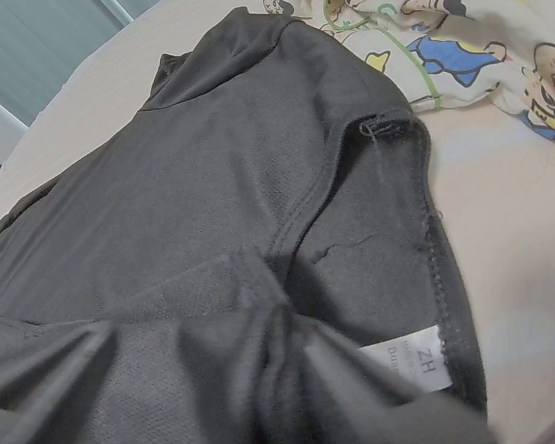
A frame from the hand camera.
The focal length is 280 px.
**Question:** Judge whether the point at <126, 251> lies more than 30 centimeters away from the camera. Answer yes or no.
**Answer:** no

